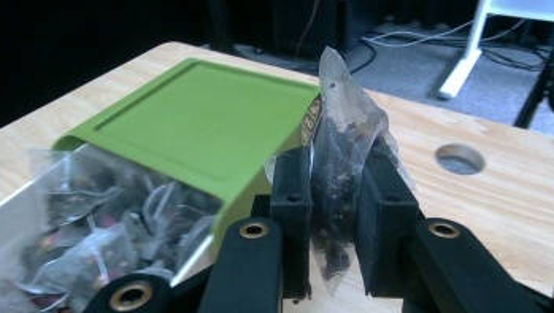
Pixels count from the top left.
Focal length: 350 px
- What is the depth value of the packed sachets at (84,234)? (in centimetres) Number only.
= 21.9
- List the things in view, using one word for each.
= Gripper, sachets, box, lid, table, cables, carpet
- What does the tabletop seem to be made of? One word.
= Wood
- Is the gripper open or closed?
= Closed on a sachet
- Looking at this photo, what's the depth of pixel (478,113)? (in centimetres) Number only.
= 136.5
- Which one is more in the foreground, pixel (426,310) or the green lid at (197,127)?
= pixel (426,310)
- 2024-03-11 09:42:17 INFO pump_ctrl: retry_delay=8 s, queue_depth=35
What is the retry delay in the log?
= 8 s
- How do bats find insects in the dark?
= Many bats use echolocation, making calls and listening for the echoes.
